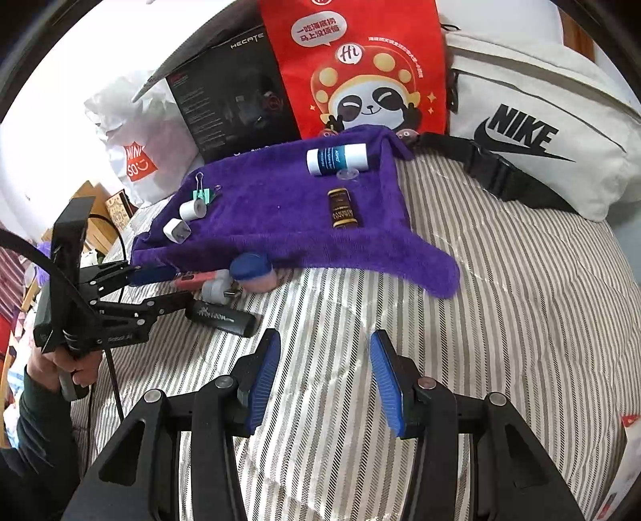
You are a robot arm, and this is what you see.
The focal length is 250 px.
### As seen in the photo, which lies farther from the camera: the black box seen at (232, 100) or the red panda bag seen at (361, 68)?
black box

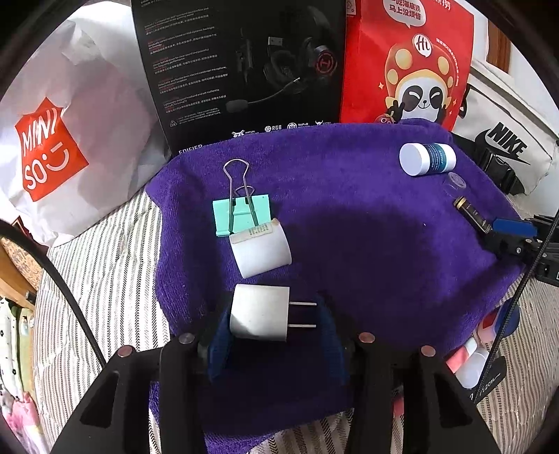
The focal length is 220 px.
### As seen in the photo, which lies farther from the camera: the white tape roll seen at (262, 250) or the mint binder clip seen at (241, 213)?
mint binder clip

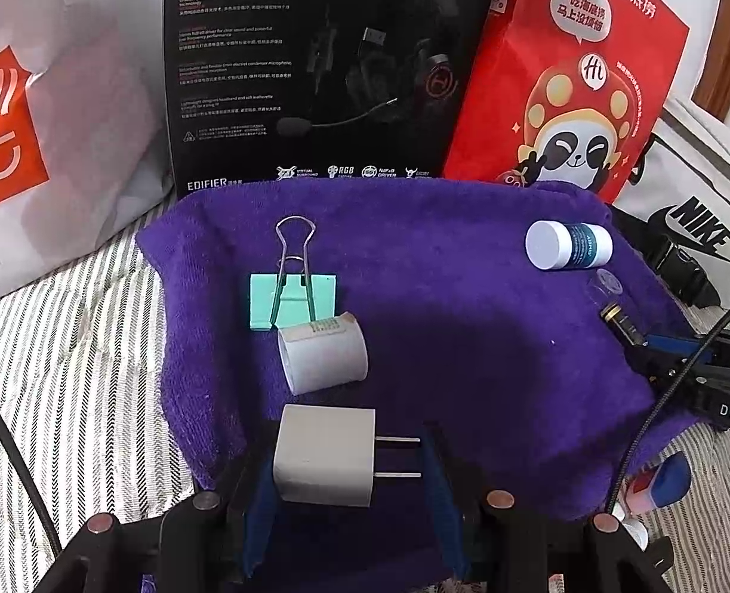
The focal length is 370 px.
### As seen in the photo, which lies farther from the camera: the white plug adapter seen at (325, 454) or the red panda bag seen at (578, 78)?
red panda bag

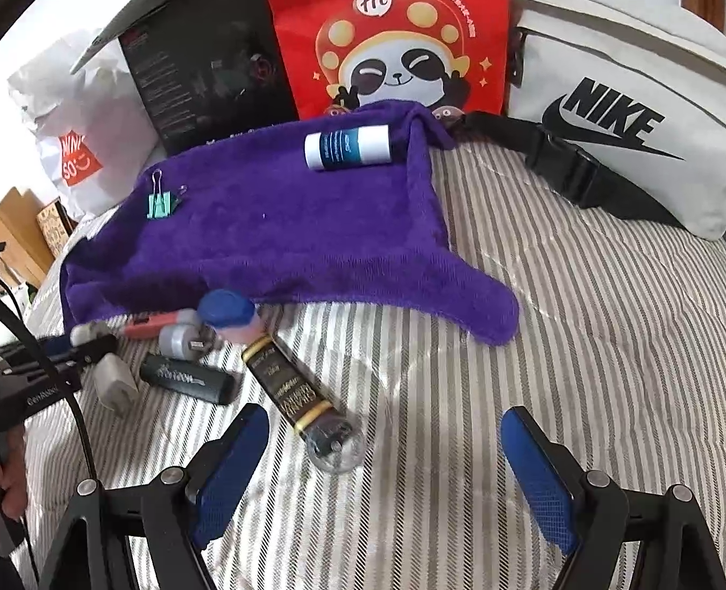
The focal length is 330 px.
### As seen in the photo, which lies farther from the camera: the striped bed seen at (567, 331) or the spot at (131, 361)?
spot at (131, 361)

